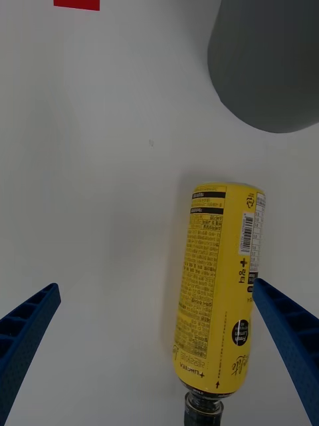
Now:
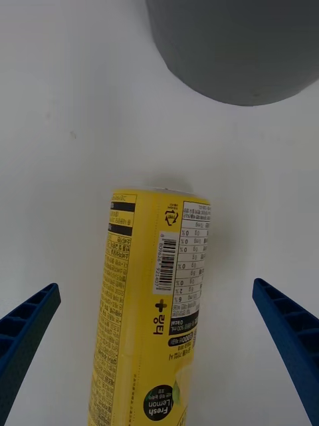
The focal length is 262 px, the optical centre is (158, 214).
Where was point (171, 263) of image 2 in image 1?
[250, 233]
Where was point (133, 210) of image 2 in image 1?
[223, 197]
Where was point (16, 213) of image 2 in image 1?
[103, 202]
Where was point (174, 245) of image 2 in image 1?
[251, 221]
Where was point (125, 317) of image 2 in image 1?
[219, 271]
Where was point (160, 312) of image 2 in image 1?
[243, 267]
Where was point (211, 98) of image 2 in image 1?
[249, 125]
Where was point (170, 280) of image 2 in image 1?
[249, 245]
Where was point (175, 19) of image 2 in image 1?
[247, 72]
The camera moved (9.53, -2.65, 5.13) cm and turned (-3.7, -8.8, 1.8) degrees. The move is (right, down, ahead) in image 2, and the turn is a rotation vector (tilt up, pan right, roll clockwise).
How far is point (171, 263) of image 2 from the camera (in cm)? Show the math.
Match in image 1: (250, 233)
Lens distortion: small
With the camera's turn undone = (250, 233) rotated by (3.7, 8.8, -1.8) degrees = (298, 213)
Disparity in x = 298 - 171 = 127 px
Pixels from centre = 298 - 158 = 140 px
Depth = (focal length × move right - pixels from centre × move ahead) / disparity = (262 × 9.53 - 140 × 5.13) / 127 = (2496.86 - 718.2) / 127 = 1778.66 / 127 = 14.0 cm
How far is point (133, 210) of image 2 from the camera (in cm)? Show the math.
Match in image 1: (223, 197)
Lens distortion: small
With the camera's turn undone = (223, 197) rotated by (3.7, 8.8, -1.8) degrees = (268, 176)
Disparity in x = 268 - 133 = 135 px
Pixels from centre = 268 - 158 = 110 px
Depth = (focal length × move right - pixels from centre × move ahead) / disparity = (262 × 9.53 - 110 × 5.13) / 135 = (2496.86 - 564.3) / 135 = 1932.56 / 135 = 14.3 cm
